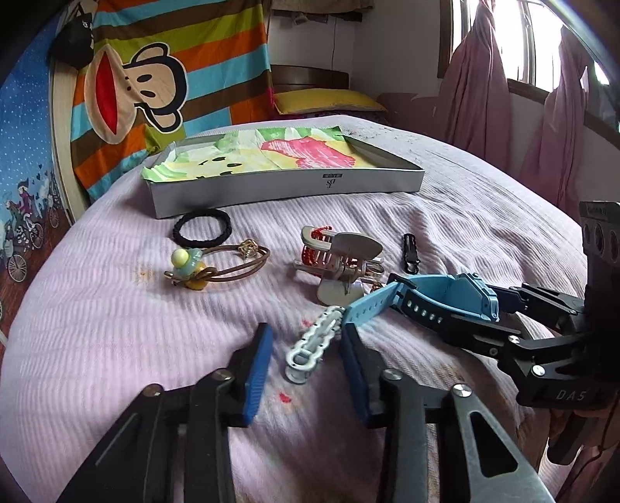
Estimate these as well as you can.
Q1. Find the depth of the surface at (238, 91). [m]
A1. I'd say 1.11 meters.

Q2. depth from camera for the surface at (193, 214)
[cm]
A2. Somewhere near 20 centimeters.

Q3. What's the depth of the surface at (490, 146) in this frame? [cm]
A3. Roughly 70 centimeters.

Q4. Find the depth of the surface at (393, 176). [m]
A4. 0.27 meters.

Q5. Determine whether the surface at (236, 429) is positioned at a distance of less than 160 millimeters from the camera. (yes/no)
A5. yes

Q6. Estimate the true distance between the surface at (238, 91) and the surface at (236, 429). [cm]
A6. About 159 centimeters.

